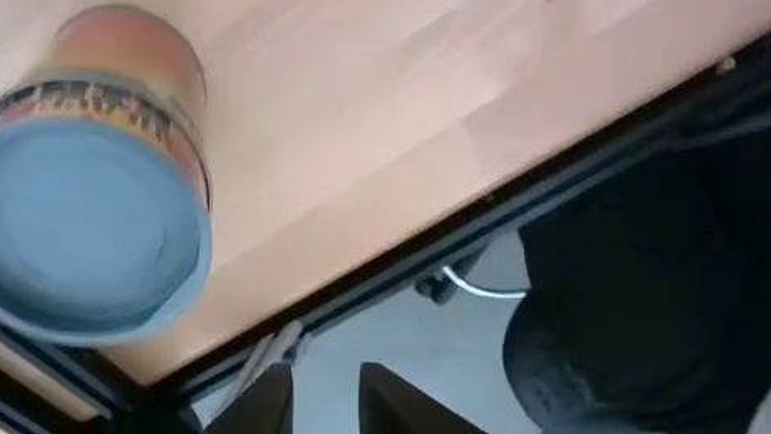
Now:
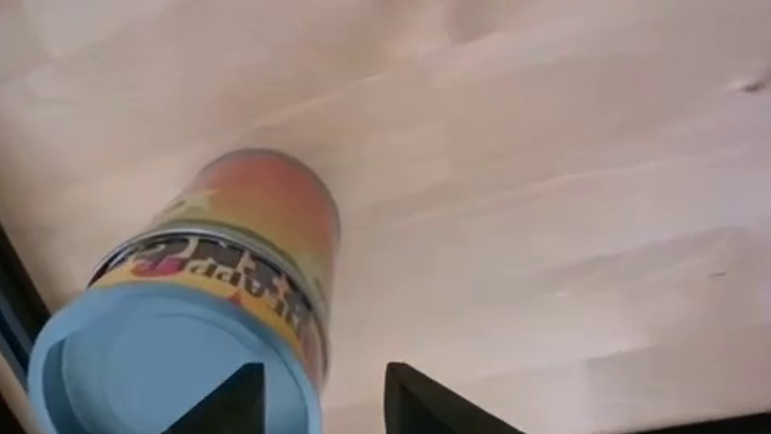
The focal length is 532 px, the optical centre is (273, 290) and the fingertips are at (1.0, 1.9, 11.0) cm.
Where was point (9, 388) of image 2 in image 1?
out of view
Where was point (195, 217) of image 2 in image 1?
[42, 69]
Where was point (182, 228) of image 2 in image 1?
[27, 82]
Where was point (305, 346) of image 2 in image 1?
[170, 147]
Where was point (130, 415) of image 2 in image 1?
[38, 258]
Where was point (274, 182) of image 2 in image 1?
[114, 29]
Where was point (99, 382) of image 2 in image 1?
[2, 234]
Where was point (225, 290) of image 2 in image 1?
[75, 113]
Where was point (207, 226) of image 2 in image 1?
[53, 74]
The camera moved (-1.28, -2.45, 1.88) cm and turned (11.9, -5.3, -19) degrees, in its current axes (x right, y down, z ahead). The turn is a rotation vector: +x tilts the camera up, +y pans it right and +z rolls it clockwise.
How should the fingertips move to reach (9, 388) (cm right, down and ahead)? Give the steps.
Match in image 1: out of view, so can't triangulate
Estimated depth ≈ 30.9 cm
Right of the camera ≈ -15.5 cm
Down from the camera ≈ 5.8 cm
Offset = (right, down, depth) − fingertips = (-15.5, 5.8, 30.9) − (1.0, 1.9, 11.0) = (-16.5, 3.9, 19.9) cm
Is that point where the fingertips would close? no
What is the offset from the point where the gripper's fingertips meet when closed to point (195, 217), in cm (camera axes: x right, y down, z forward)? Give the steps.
Match in image 1: (42, 69)
Lens distortion: small
With the camera's turn undone = (42, 69) rotated by (-11.9, 5.3, 19) degrees = (170, 144)
Disparity in y = 144 − 217 = -73 px
Pixels from centre = 144 − 290 = -146 px
Depth = (focal length × move down − pixels from centre × move ahead) / disparity = (532 × (-2.45) − (-146) × 1.88) / (-73) = (-1303.4 − (-274.48)) / (-73) = -1028.92 / (-73) = 14.1 cm
Right of the camera = (x − centre x) × depth / focal length = (195 − 273) × 14.1 / 532 = -2.1 cm
Down from the camera = (y − centre y) × depth / focal length = (217 − 290) × 14.1 / 532 = -1.9 cm
Offset = (right, down, depth) − fingertips = (-2.1, -1.9, 14.1) − (1.0, 1.9, 11.0) = (-3.1, -3.8, 3.1) cm
Is that point where the fingertips would close? no
